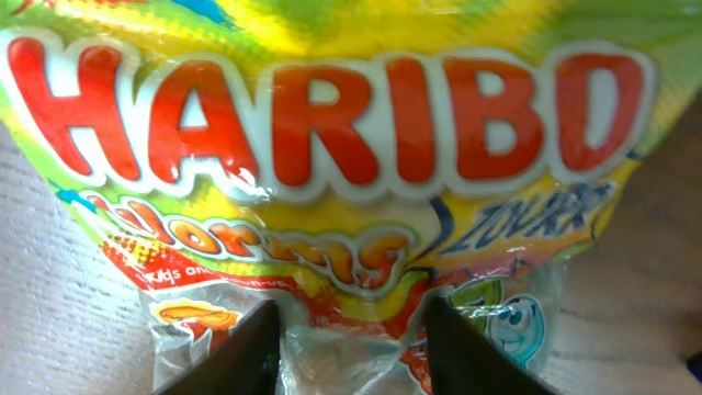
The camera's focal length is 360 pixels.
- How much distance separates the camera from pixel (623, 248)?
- Approx. 113 millimeters
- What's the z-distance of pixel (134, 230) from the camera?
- Approx. 73 millimeters
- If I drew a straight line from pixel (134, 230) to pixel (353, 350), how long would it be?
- Approx. 57 millimeters
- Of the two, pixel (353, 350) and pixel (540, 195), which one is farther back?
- Pixel (353, 350)
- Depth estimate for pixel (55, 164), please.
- Approx. 62 millimeters
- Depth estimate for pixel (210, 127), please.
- Approx. 56 millimeters
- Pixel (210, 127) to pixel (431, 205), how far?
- Approx. 39 millimeters
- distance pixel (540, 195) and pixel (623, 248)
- Approx. 74 millimeters
